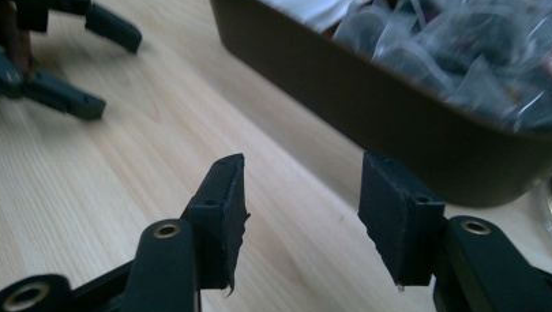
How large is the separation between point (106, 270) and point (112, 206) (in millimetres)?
38

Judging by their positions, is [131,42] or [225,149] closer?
[225,149]

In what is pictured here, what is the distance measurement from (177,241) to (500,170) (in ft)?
0.430

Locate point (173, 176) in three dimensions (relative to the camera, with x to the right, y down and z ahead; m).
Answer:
(-0.063, 0.013, 0.184)

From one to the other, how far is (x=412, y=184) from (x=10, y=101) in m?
0.297

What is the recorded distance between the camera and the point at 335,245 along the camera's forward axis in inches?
5.99

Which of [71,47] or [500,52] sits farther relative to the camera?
[71,47]

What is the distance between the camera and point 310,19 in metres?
0.182

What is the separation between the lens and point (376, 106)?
14.6 cm

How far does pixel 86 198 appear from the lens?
18.1 centimetres

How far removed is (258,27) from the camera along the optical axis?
18.5cm

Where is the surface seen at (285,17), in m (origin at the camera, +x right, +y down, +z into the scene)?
(0.005, -0.074, 0.158)

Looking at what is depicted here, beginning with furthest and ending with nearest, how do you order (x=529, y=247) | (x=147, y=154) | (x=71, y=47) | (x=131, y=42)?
(x=71, y=47), (x=131, y=42), (x=147, y=154), (x=529, y=247)

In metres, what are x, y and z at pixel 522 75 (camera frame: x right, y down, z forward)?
(0.117, -0.038, 0.138)

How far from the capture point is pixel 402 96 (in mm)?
129

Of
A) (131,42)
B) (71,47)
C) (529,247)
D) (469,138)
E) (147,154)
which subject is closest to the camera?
(469,138)

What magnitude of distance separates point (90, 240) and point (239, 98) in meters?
0.128

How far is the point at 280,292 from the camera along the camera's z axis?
0.143 metres

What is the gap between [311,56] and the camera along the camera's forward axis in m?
0.161

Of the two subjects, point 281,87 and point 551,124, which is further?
point 281,87

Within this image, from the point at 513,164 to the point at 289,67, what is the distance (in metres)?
0.125

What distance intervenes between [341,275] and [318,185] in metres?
0.050

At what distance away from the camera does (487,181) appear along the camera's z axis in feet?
0.433
